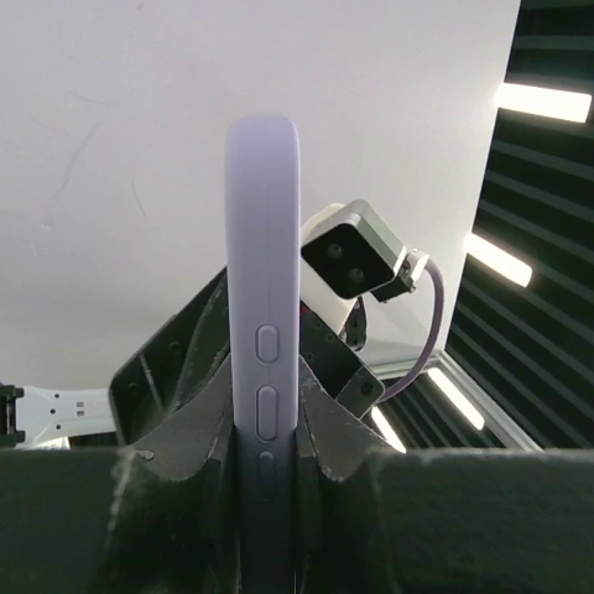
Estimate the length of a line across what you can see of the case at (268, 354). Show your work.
Actual size ≈ 1.2 cm
Opposite edges: (230, 354), (297, 354)
Size in pixels = 297 − 230 = 67 px
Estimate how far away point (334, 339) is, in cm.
26.3
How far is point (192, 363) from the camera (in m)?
0.234
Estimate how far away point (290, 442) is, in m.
0.087
